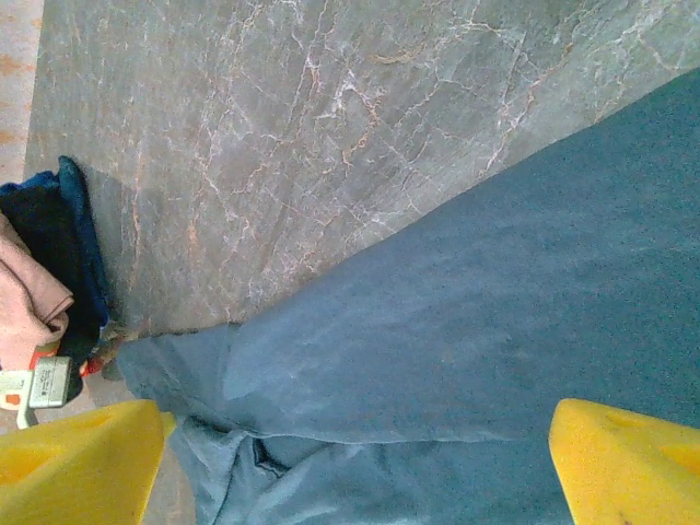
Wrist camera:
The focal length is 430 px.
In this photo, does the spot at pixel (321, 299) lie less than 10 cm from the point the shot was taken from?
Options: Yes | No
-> No
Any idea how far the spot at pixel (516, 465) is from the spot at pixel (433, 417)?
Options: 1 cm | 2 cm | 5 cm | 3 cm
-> 5 cm
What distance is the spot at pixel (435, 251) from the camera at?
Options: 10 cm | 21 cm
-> 21 cm
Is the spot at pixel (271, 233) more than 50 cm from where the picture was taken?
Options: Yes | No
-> No
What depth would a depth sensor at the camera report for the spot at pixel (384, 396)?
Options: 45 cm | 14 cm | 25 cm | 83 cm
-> 25 cm
